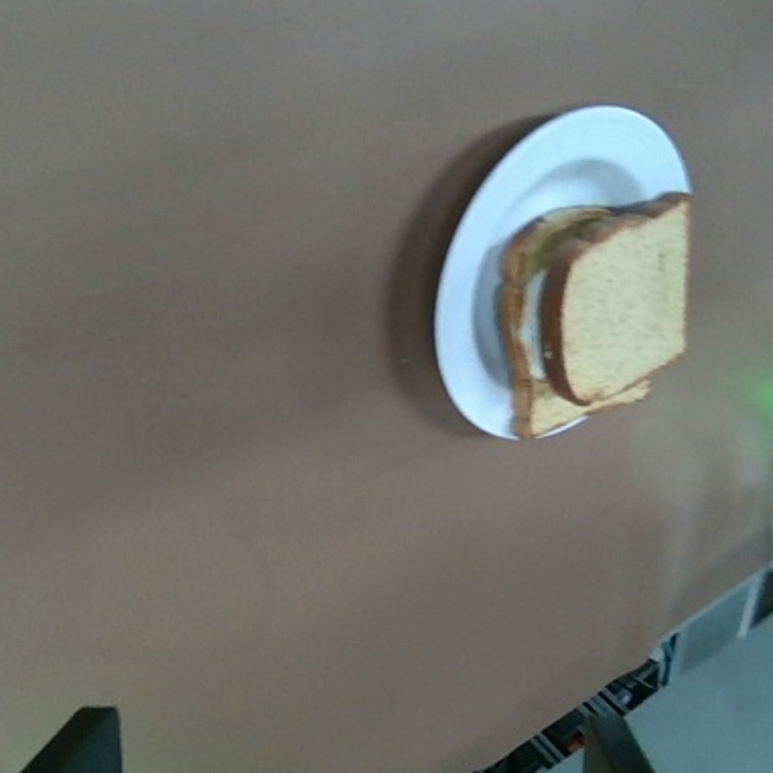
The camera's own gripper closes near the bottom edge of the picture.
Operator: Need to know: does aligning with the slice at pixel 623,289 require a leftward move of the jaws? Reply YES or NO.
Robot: NO
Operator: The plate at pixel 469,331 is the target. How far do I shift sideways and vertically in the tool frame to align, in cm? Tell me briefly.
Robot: It's 5.0cm right and 11.3cm up.
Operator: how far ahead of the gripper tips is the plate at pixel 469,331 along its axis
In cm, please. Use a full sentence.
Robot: Depth-wise, along the approach, the plate at pixel 469,331 lies in front of the fingers by 33.1cm.
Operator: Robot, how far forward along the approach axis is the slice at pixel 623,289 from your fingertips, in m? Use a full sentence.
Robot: Looking down the gripper's axis, the fingertips are behind the slice at pixel 623,289 by 0.336m.
